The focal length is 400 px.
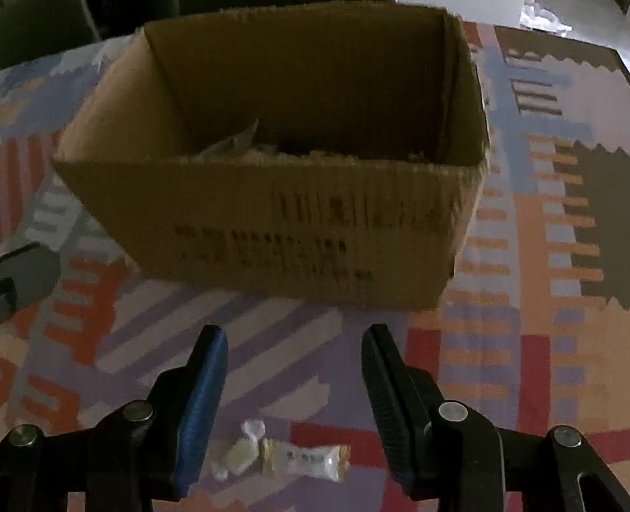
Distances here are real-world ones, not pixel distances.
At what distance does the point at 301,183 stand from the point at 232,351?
0.538ft

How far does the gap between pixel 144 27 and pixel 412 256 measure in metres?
0.255

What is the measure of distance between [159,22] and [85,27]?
22.45 inches

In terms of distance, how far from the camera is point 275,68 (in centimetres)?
27.5

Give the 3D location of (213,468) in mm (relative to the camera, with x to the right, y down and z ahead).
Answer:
(-68, 148, 244)

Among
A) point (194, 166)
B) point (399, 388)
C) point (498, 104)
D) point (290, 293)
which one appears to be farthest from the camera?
point (498, 104)

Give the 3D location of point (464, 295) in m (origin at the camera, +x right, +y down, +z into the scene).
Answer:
(0.110, 0.030, 0.283)

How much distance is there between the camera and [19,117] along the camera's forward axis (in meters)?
0.493

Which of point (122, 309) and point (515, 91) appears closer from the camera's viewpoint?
point (122, 309)

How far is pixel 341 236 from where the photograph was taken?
199 millimetres

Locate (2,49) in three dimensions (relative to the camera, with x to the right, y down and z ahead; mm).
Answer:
(-718, -463, 624)

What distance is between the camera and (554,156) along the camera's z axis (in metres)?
0.328

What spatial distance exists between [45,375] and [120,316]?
0.317ft

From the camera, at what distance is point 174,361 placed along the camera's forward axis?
0.286 meters

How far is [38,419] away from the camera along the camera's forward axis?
27.0 cm

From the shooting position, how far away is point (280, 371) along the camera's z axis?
0.275 meters

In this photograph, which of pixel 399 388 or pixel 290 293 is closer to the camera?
pixel 399 388

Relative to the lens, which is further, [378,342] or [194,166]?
[194,166]

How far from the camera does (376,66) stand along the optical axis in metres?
0.260

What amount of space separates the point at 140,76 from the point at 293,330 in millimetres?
223

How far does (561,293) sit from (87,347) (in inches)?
15.31

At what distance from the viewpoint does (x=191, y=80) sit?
0.962 ft

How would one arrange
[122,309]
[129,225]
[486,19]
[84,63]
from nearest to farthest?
[129,225] < [122,309] < [84,63] < [486,19]
